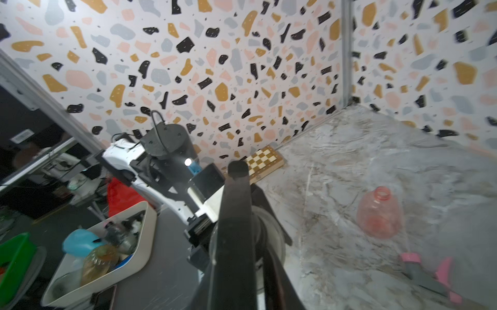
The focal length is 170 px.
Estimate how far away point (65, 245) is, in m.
0.639
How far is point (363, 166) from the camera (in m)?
0.576
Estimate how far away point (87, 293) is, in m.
0.578
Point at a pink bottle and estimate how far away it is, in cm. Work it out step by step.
Pixel: (378, 218)
Edge pixels: (363, 196), (396, 233)
Size in pixels = sqrt((396 - 363)^2 + (233 - 196)^2) = 50 px
Real size ≈ 11.8 cm
Depth = focal length * real size / size in pixels = 170 * 11.8 / 50 = 40.1 cm
